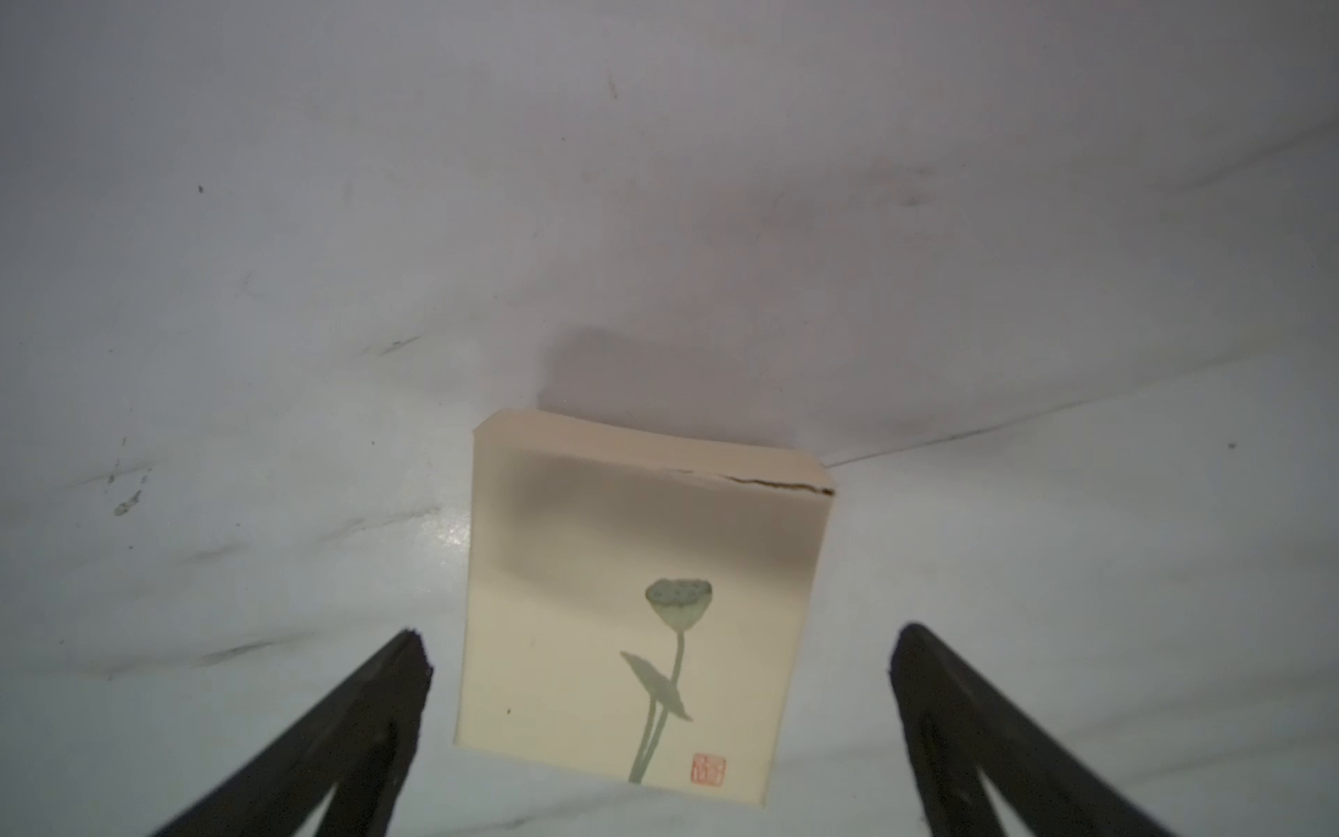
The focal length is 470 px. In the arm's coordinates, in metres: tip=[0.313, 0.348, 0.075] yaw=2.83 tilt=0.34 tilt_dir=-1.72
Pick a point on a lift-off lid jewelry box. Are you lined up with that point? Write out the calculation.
Lift-off lid jewelry box: pixel (636, 615)
Going straight down, the gripper lands at: (663, 609)
Gap right in the picture ≈ -0.008 m
Gap up in the picture ≈ -0.002 m
Picture right, in the arm's axes = (cos(yaw), sin(yaw)) = (cos(2.83), sin(2.83)) = (-0.952, 0.307)
Picture up, in the arm's axes = (-sin(yaw), cos(yaw)) = (-0.307, -0.952)
Move = gap right × picture right + gap up × picture up = -0.008 × (-0.952, 0.307) + (-0.002) × (-0.307, -0.952) = (0.008, -0.001) m
New position = tip + move = (0.313, 0.348) + (0.008, -0.001) = (0.321, 0.347) m
Length of the move = √(0.008² + (-0.001)²) = 0.008 m
Lined up (within 0.02 m)? 0.008 < 0.02, so yes
